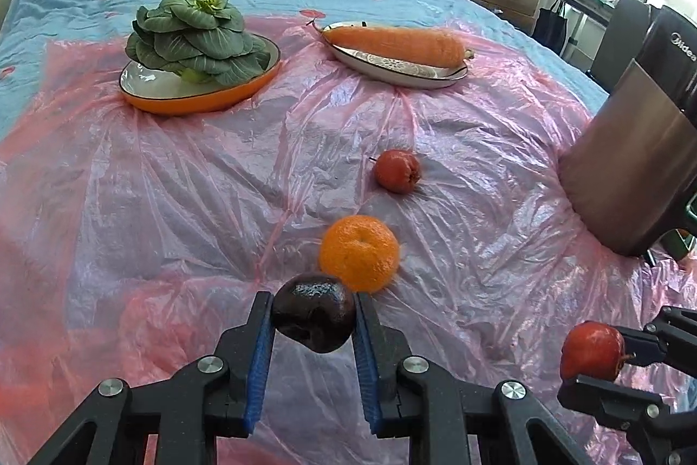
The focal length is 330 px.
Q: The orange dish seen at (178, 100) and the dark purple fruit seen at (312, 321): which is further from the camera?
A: the orange dish
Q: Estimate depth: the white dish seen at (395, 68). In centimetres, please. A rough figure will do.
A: 34 cm
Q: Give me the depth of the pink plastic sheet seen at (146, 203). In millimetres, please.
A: 196 mm
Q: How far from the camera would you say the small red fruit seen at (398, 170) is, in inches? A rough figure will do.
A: 9 in
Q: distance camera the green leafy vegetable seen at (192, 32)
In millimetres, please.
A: 253 mm
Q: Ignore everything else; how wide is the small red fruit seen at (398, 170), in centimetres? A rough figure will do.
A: 3 cm
